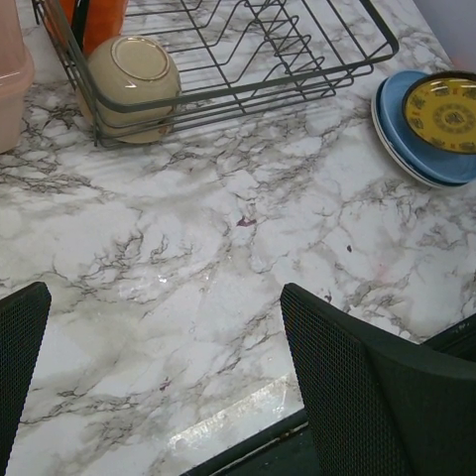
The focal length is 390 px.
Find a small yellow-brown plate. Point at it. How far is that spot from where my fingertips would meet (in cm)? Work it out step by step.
Where the fingertips would meet: at (164, 291), depth ≈ 14.9 cm
Small yellow-brown plate: at (448, 106), depth ≈ 53.1 cm
Forward = object depth − fingertip depth = 53.1 − 14.9 = 38.2 cm
Right of the fingertips ≈ 37.7 cm
Down from the fingertips ≈ -20.7 cm
Total distance = √(forward² + right² + down²) = √(38.2² + 37.7² + (-20.7)²) = 57.5 cm
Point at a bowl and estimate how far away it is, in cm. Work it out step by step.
Position in the image: (133, 71)
Opposite edges: (115, 138), (144, 37)
Apparent span = √((144 − 115)² + (138 − 37)²) = 105 px
Physical span ≈ 10.4 cm
Depth = focal length × physical span ÷ apparent span = 390 × 10.4 ÷ 105 = 38.6 cm
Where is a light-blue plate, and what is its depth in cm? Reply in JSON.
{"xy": [450, 168], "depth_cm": 55.8}
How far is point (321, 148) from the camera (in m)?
0.538
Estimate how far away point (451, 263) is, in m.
0.544
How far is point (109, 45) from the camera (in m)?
0.372
